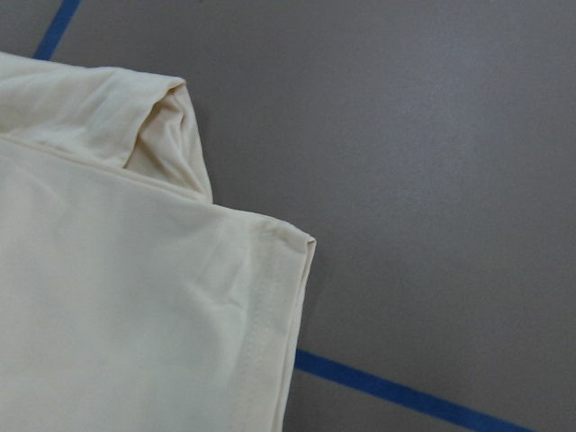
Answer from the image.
| estimated depth of the spot at pixel <386, 62> | 264mm |
| depth reading for the spot at pixel <193, 221> | 216mm |
| the spot at pixel <128, 127> z distance from camera | 226mm |
| camera-to-spot at pixel <97, 157> distance | 233mm |
| depth reading for the spot at pixel <76, 94> | 229mm |
| deeper object, the spot at pixel <96, 52> vs the spot at pixel <278, 395> | The spot at pixel <96, 52> |
| Euclidean the spot at pixel <96, 52>–the spot at pixel <76, 94> | 40mm |
